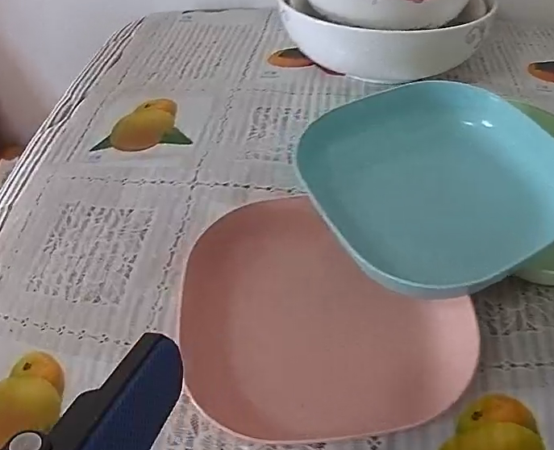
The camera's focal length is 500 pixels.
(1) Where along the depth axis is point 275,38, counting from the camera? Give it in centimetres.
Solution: 48.3 cm
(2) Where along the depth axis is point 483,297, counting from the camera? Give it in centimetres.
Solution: 26.0 cm
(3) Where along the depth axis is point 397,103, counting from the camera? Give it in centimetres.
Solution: 29.5 cm
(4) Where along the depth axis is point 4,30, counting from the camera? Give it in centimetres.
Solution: 59.5 cm
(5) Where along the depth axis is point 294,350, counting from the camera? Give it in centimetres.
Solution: 24.8 cm
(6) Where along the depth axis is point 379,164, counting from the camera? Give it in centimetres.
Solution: 28.7 cm
